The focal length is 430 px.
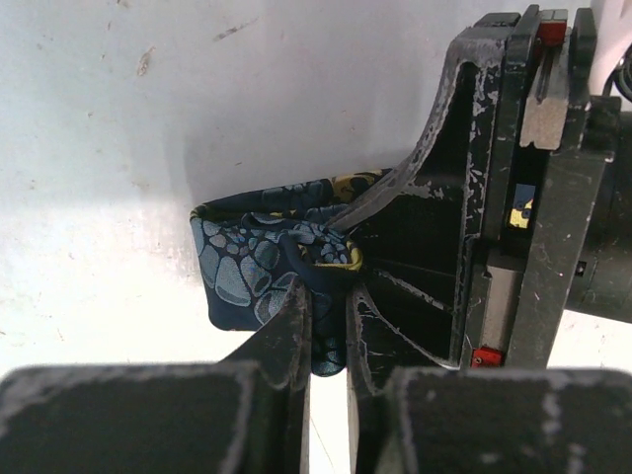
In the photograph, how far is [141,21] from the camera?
147 millimetres

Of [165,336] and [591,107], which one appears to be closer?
[591,107]

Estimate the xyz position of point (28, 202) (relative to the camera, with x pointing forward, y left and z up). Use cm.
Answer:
(15.9, 10.4, 1.2)

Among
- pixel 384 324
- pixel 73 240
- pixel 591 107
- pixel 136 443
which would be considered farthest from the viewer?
pixel 73 240

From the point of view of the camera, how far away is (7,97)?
0.145m

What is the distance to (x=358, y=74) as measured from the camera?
17.3cm

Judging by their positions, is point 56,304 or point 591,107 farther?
point 56,304

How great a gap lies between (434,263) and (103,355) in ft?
0.488

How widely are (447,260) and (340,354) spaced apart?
44 mm

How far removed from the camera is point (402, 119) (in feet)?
0.610

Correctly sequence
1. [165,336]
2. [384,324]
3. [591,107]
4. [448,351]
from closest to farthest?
[591,107], [384,324], [448,351], [165,336]

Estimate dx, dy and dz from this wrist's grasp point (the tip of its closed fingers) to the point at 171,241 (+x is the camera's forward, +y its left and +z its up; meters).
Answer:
(0.030, 0.066, 0.016)

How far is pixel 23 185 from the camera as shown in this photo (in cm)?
15.6

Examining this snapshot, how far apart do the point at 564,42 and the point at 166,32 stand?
0.411ft

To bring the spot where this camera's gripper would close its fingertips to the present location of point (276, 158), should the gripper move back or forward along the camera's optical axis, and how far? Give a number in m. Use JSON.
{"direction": "forward", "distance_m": 0.028}

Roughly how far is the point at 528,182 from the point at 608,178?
0.055ft

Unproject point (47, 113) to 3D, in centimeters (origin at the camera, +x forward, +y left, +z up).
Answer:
(15.0, 9.2, 4.2)

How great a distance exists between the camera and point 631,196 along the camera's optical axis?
0.090m

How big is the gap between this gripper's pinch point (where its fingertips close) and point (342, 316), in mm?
23

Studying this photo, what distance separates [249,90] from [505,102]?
0.104m

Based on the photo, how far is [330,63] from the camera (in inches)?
6.63

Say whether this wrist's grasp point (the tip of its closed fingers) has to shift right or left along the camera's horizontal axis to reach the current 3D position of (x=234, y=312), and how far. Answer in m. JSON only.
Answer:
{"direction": "left", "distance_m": 0.036}

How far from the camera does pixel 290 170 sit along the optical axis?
0.595 feet

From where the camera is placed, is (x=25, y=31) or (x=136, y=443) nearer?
(x=136, y=443)

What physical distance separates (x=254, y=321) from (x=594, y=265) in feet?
0.351

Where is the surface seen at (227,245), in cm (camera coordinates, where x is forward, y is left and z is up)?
(15.4, 3.1, -0.3)

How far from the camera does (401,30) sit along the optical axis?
6.72 inches
